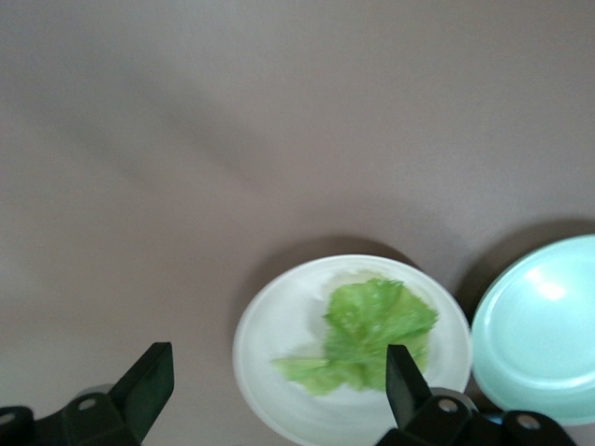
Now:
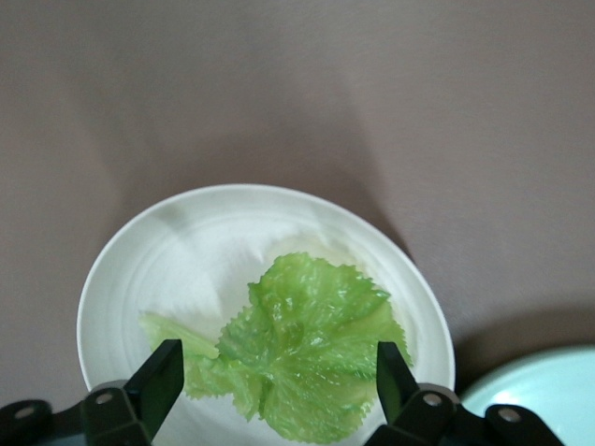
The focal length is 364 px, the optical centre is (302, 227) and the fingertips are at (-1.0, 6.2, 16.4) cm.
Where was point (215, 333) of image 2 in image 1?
[318, 352]
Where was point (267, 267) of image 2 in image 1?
[327, 301]
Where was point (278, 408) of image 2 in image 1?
[374, 377]
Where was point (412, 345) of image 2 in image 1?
[430, 303]
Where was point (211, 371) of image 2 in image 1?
[327, 374]
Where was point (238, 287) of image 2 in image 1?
[317, 320]
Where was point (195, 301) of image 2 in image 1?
[296, 340]
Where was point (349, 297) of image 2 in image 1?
[381, 295]
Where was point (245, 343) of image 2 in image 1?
[337, 348]
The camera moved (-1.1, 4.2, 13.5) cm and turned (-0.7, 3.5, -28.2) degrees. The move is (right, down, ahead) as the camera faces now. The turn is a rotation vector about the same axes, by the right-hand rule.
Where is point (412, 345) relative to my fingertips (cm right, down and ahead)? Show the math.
Match in image 1: (430, 303)
Lens distortion: small
Without the rotation = (430, 303) rotated by (0.7, -3.5, 28.2) degrees = (357, 343)
Shift in x = 357 - 412 = -55 px
Pixels from centre = 357 - 302 = 55 px
Depth = (focal length * move right - pixels from centre * move ahead) / shift = (364 * (-1.1) - 55 * 13.5) / (-55) = (-400.4 - 742.5) / (-55) = -1142.9 / (-55) = 20.8 cm
Right of the camera = (x - centre x) * depth / focal length = (412 - 302) * 20.8 / 364 = 6.3 cm
Down from the camera = (y - centre y) * depth / focal length = (345 - 227) * 20.8 / 364 = 6.7 cm
Offset = (right, down, depth) - fingertips = (6.3, 6.7, 20.8) - (-1.0, 6.2, 16.4) = (7.3, 0.5, 4.4) cm
Between the fingers? no
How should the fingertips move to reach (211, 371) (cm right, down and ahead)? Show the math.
Match in image 1: (327, 374)
Lens distortion: small
Without the rotation = (327, 374) rotated by (0.7, -3.5, 28.2) degrees = (234, 359)
Shift in x = 234 - 211 = 23 px
Pixels from centre = 234 - 302 = -68 px
Depth = (focal length * move right - pixels from centre * move ahead) / shift = (364 * (-1.1) - (-68) * 13.5) / 23 = (-400.4 - (-918)) / 23 = 517.6 / 23 = 22.5 cm
Right of the camera = (x - centre x) * depth / focal length = (211 - 302) * 22.5 / 364 = -5.6 cm
Down from the camera = (y - centre y) * depth / focal length = (371 - 227) * 22.5 / 364 = 8.9 cm
Offset = (right, down, depth) - fingertips = (-5.6, 8.9, 22.5) - (-1.0, 6.2, 16.4) = (-4.6, 2.7, 6.1) cm
Between the fingers? no
